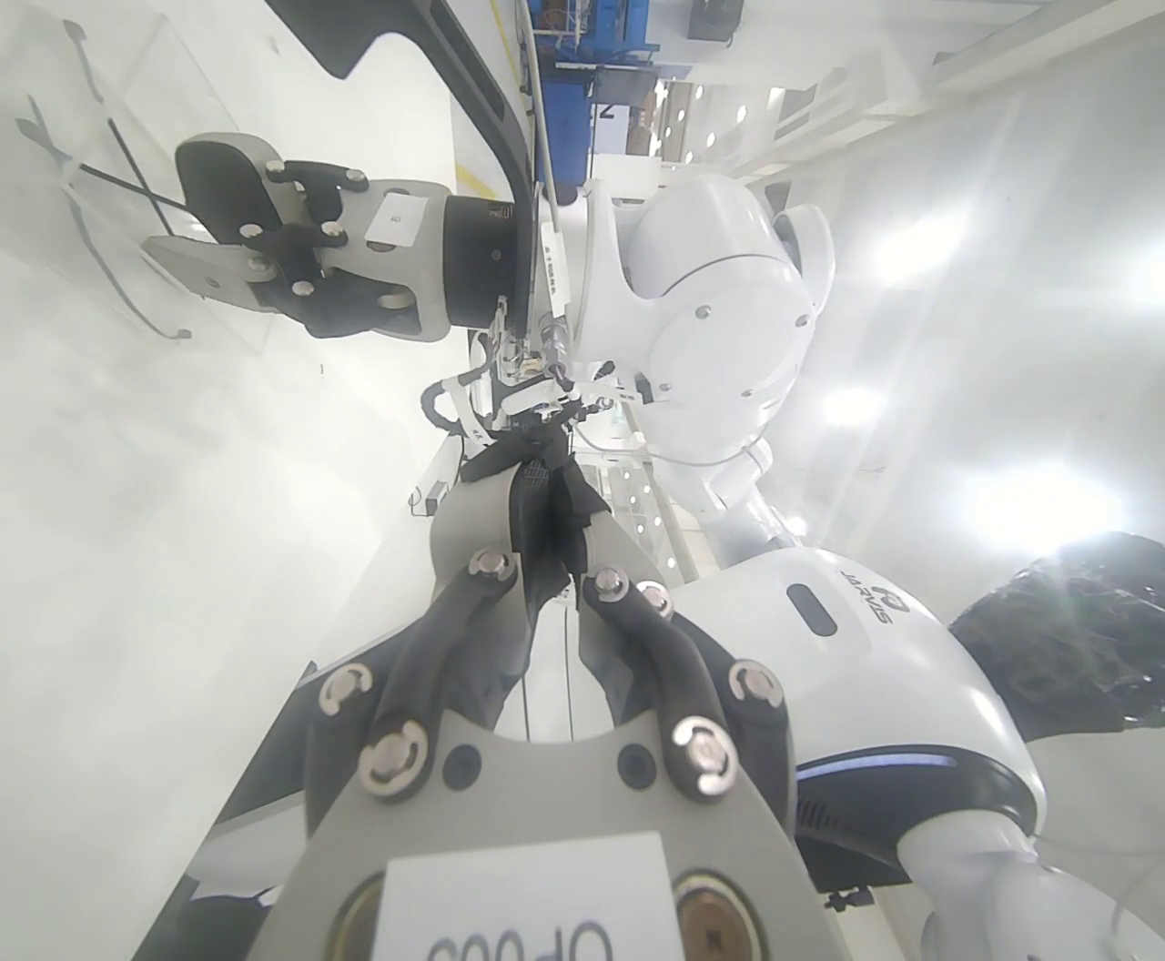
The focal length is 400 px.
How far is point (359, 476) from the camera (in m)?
0.408
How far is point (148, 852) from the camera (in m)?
0.210
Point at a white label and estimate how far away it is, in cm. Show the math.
Position in the image: (596, 899)
Edge pixels: (383, 896), (672, 896)
Apparent size = 672 − 383 = 289 px
Real size ≈ 3.3 cm
Depth = focal length × real size ÷ apparent size = 400 × 3.3 ÷ 289 = 4.6 cm
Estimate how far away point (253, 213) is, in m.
0.183
